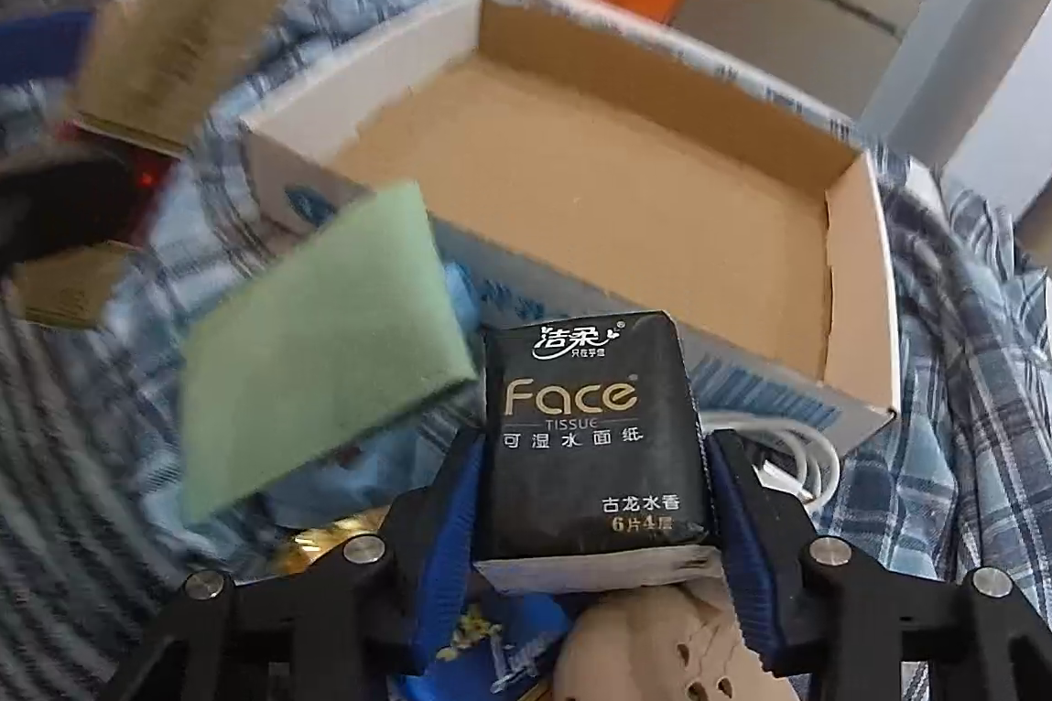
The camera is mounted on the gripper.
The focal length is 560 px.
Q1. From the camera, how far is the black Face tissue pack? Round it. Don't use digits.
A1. ten centimetres

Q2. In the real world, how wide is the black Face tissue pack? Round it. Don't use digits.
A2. four centimetres

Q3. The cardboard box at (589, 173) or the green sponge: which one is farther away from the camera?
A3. the cardboard box

